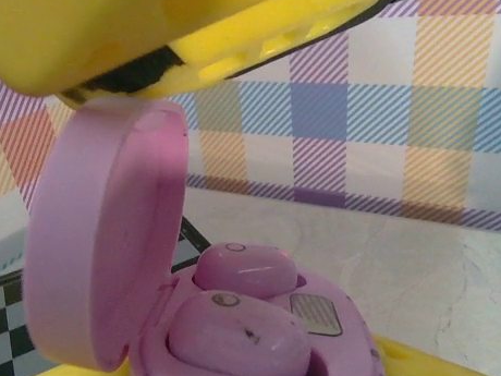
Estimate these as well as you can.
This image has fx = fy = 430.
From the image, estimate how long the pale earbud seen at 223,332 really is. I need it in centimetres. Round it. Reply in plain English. 2 centimeters.
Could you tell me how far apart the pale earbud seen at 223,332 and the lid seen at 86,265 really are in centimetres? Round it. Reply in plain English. My estimate is 2 centimeters.
